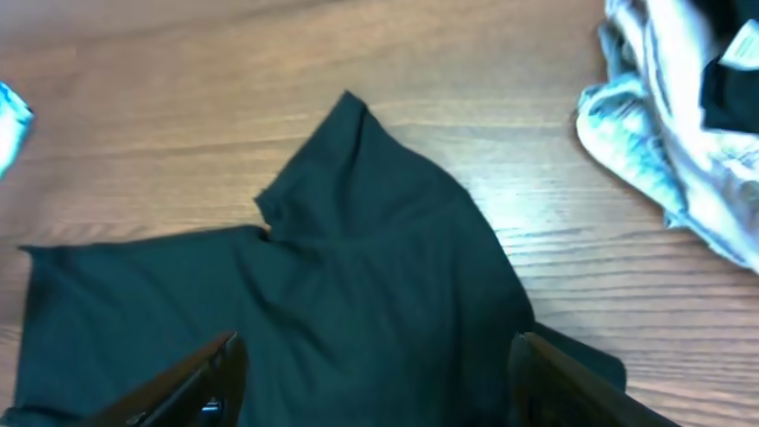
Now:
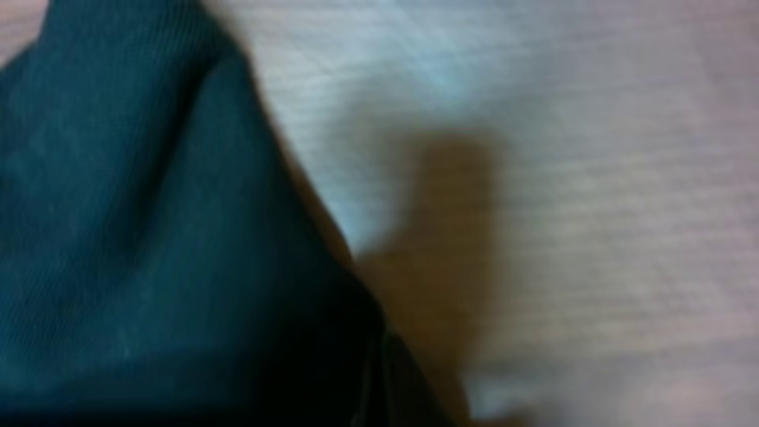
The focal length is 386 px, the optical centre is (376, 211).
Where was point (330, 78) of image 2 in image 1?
[458, 153]
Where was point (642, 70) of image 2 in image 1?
[538, 158]
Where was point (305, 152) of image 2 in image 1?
[449, 170]
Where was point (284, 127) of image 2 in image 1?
[444, 163]
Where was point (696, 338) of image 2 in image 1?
[553, 230]
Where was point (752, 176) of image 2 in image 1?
[567, 186]
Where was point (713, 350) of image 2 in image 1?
[557, 234]
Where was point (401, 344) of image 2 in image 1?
on the gripper
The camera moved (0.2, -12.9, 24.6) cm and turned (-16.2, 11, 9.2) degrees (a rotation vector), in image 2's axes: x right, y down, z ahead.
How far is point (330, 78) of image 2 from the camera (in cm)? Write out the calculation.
Match in image 1: (458, 153)
Lens distortion: small
Corrected for the turn = (458, 153) rotated by (16.2, -11, -9.2) degrees = (366, 28)
Parallax in y = 28 - 78 = -50 px
Pixels from centre = 28 - 211 = -183 px
Depth = (focal length * move down - pixels from centre * move ahead) / parallax = (386 * (-12.9) - (-183) * 24.6) / (-50) = (-4979.4 - (-4501.8)) / (-50) = -477.6 / (-50) = 9.6 cm
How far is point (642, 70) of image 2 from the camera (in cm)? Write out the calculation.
Match in image 1: (538, 158)
Lens distortion: small
Corrected for the turn = (538, 158) rotated by (16.2, -11, -9.2) degrees = (447, 25)
Parallax in x = 447 - 642 = -195 px
Pixels from centre = 447 - 376 = 71 px
Depth = (focal length * move right - pixels from centre * move ahead) / parallax = (386 * 0.2 - 71 * 24.6) / (-195) = (77.2 - 1746.6) / (-195) = -1669.4 / (-195) = 8.6 cm
